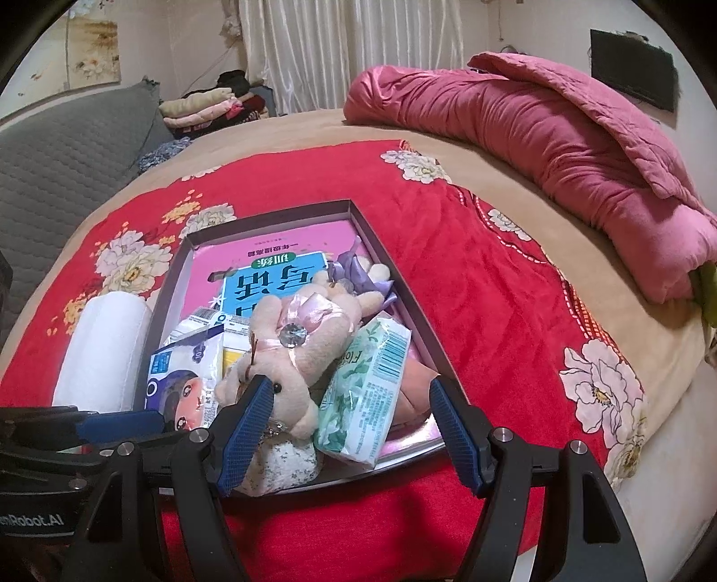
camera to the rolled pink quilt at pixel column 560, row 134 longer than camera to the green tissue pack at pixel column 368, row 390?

Yes.

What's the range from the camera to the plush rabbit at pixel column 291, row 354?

Depth: 0.141 m.

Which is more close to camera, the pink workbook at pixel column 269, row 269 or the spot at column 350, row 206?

Closer: the pink workbook at pixel column 269, row 269

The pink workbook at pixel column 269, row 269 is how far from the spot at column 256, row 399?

I get 0.214 m.

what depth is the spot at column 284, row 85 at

Depth: 1.932 m.

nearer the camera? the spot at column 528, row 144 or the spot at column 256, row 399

It looks like the spot at column 256, row 399 is nearer.

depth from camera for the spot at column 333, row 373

I'd say 0.147 m.

